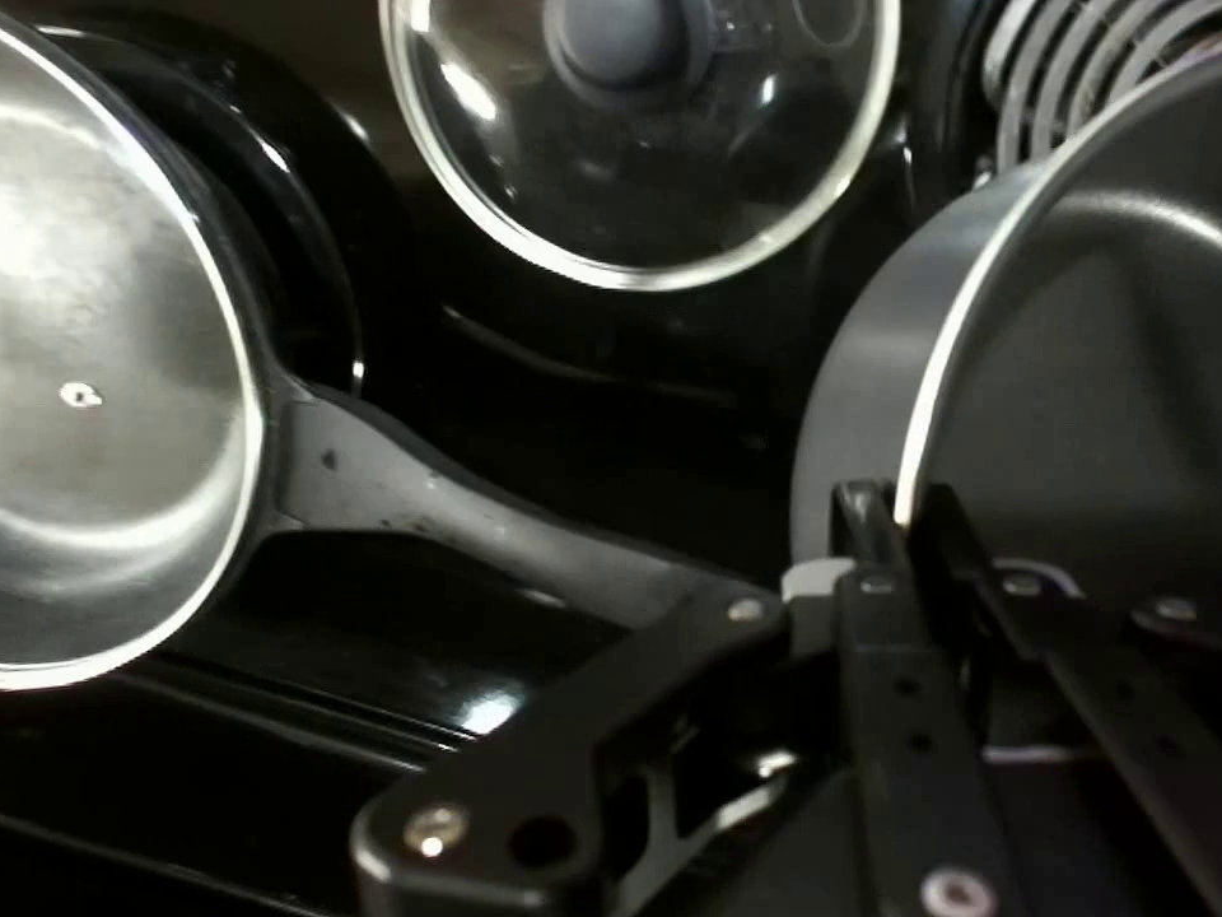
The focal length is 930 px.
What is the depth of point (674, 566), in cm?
31.7
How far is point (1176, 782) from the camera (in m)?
0.08
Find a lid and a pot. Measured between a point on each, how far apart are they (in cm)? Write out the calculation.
Lid: at (646, 129), depth ≈ 36.8 cm
Pot: at (125, 447), depth ≈ 42.3 cm
Gap in the image plane ≈ 27.1 cm
Depth gap = 42.3 - 36.8 = 5.5 cm
Straight-line distance = √(gap in the image plane² + depth gap²) = √(27.1² + 5.5²) = 27.7 cm
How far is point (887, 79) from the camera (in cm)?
35.1
